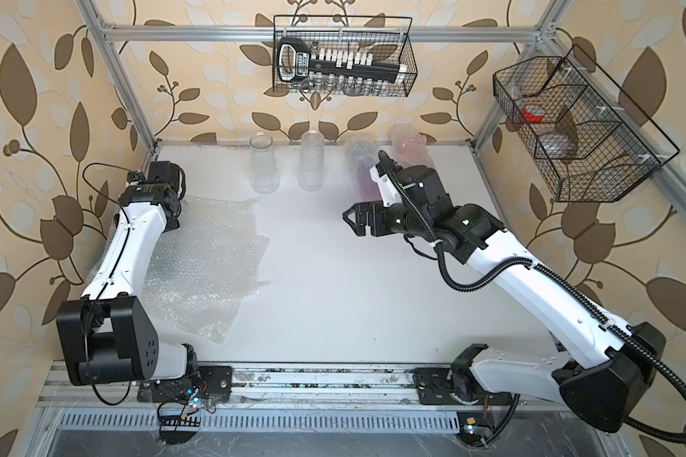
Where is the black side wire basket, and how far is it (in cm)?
(569, 116), 81.6 cm
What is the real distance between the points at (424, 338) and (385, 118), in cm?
69.2
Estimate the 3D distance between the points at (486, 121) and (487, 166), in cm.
16.4
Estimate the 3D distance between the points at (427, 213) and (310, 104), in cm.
68.5
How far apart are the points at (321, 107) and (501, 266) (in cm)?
79.7
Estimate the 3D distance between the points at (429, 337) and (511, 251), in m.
0.439
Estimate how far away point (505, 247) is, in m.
0.485
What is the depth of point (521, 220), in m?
1.076
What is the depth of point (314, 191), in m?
1.097
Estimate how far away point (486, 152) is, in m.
1.241
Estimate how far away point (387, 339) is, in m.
0.822
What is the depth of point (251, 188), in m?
1.096
